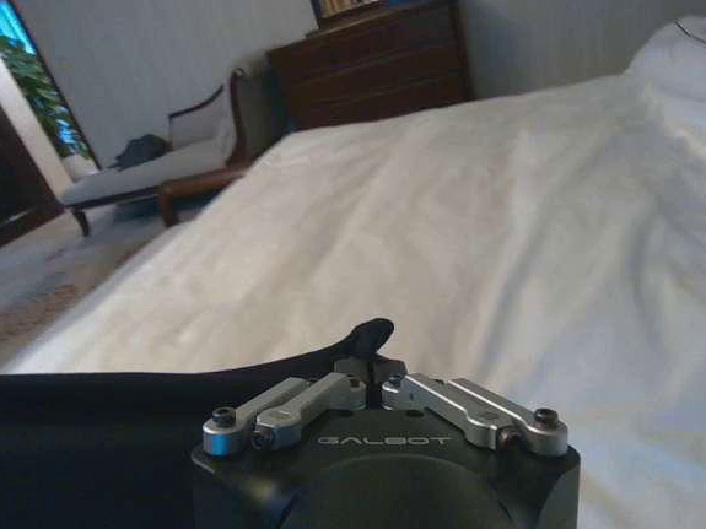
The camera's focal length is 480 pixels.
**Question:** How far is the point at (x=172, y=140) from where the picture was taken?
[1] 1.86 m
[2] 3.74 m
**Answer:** [2] 3.74 m

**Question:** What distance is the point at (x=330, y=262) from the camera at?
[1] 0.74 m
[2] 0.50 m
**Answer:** [1] 0.74 m

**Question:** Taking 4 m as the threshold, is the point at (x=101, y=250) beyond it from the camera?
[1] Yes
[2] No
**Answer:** [2] No

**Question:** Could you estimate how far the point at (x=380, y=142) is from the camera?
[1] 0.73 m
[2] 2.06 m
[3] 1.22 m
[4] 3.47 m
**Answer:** [3] 1.22 m

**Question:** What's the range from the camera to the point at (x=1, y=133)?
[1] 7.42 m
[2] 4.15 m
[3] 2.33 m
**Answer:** [2] 4.15 m

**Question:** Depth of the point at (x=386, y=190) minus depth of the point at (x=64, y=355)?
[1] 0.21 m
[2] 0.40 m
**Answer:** [1] 0.21 m

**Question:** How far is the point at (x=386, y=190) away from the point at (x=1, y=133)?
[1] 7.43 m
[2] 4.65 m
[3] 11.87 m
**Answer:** [2] 4.65 m

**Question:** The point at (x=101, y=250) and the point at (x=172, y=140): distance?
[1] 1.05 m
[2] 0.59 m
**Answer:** [1] 1.05 m

